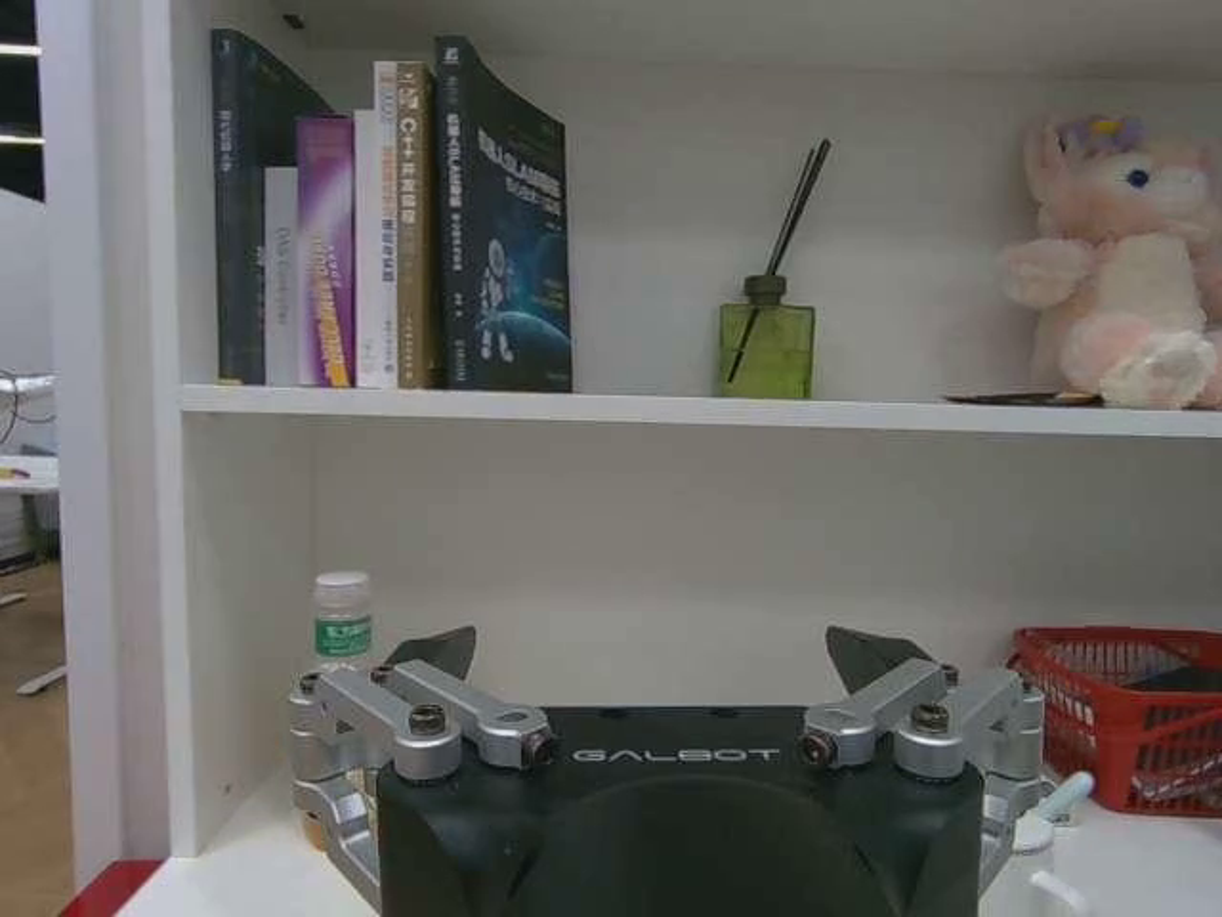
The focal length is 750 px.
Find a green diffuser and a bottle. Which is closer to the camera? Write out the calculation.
Green diffuser: pixel (766, 348), depth ≈ 71.6 cm
Bottle: pixel (340, 593), depth ≈ 55.5 cm
Depths: 55.5 < 71.6
Closer: bottle
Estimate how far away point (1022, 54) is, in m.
0.679
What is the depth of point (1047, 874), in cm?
41.8
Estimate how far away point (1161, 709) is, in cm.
61.1
